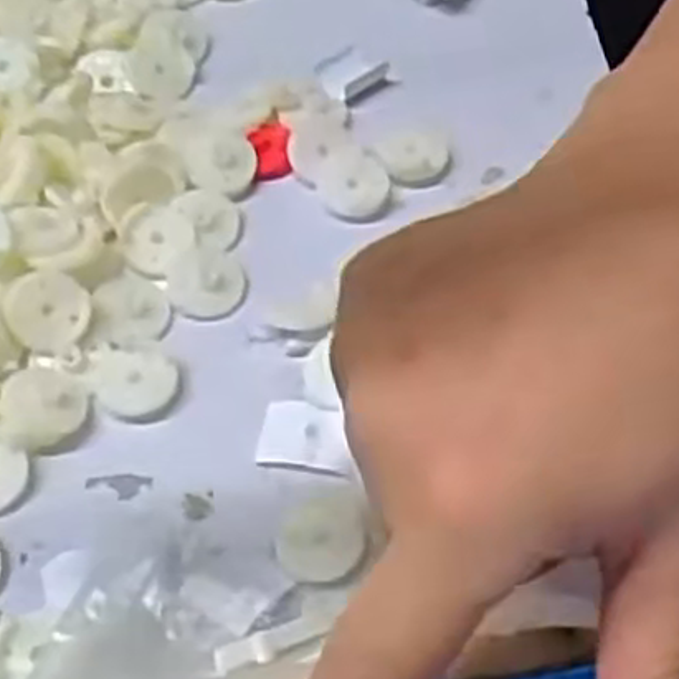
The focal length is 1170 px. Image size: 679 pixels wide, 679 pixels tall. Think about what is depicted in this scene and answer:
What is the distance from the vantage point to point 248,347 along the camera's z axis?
0.353 meters

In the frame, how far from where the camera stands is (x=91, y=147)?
378mm

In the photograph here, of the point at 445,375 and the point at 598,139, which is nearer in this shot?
the point at 445,375

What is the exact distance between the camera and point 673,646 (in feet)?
0.711

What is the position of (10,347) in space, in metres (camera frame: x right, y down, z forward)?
(-0.093, 0.003, 0.343)

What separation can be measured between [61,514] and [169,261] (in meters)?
0.087

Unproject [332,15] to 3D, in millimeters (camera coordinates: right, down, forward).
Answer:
(-2, -119, 436)

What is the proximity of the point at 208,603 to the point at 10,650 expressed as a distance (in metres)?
0.049

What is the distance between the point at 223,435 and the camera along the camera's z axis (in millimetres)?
334

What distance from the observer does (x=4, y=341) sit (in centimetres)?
34.1

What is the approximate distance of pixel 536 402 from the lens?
0.656ft

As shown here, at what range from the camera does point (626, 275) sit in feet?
0.685

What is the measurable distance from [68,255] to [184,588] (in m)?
0.112

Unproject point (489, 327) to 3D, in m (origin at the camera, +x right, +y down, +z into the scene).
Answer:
(0.027, -0.002, 0.210)

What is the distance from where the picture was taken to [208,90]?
42.3cm

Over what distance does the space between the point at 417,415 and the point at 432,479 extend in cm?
1.3

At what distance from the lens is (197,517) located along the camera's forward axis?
1.041 ft

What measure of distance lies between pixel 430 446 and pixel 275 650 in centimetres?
10.7

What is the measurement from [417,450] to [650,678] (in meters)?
0.066
